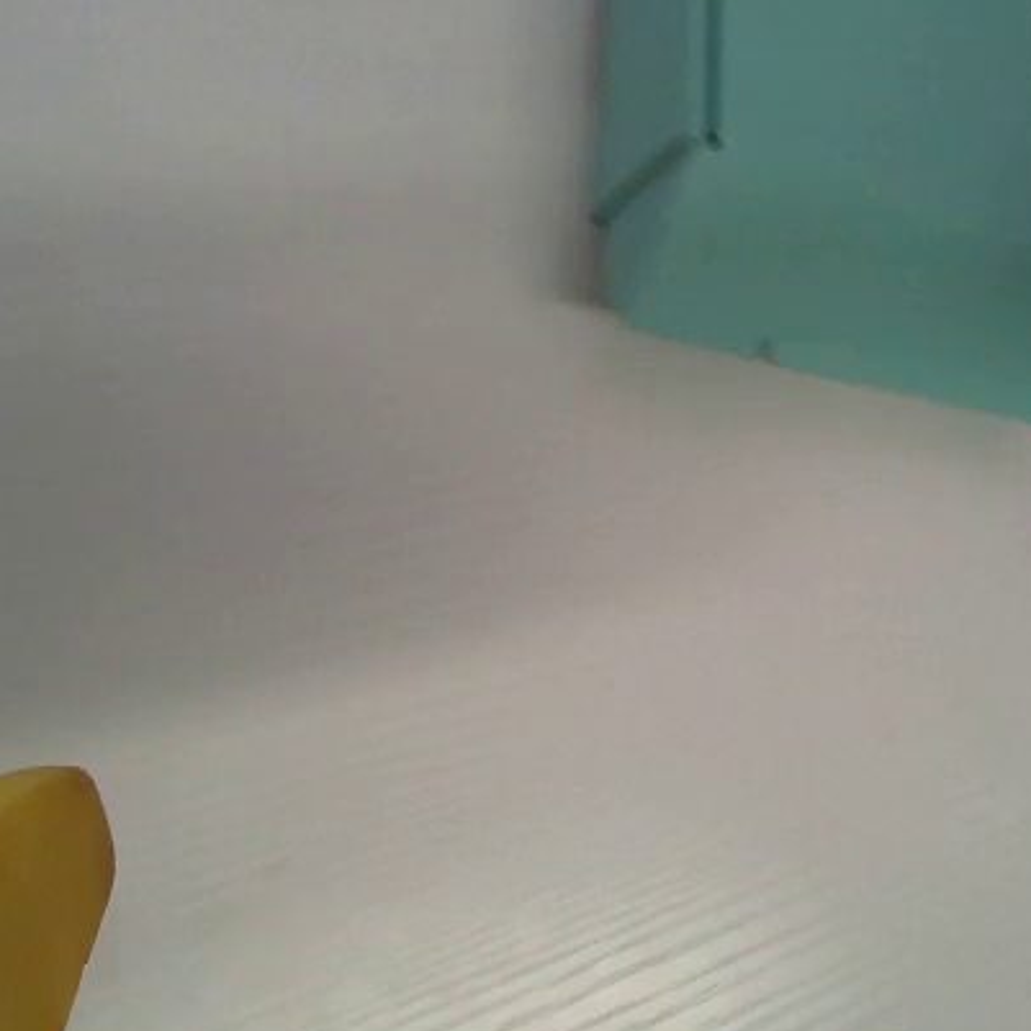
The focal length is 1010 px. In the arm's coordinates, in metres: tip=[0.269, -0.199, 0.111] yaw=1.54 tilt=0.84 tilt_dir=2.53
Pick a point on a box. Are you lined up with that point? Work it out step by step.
Box: pixel (898, 142)
Going straight down, the gripper lands at: (329, 752)
Error right in the image ≈ 0.092 m
Error up in the image ≈ 0.117 m
Image right, in the arm's axes = (cos(yaw), sin(yaw)) = (cos(1.54), sin(1.54)) = (0.031, 1.000)
Image up, in the arm's axes = (-sin(yaw), cos(yaw)) = (-1.000, 0.031)
Move = error right × image right + error up × image up = 0.092 × (0.031, 1.000) + 0.117 × (-1.000, 0.031) = (-0.114, 0.096) m
Goal = tip + move = (0.269, -0.199) + (-0.114, 0.096) = (0.155, -0.103) m
Distance to move = √((-0.114)² + 0.096²) = 0.149 m
Lined up (within 0.02 m)? 0.149 ≥ 0.02, so no
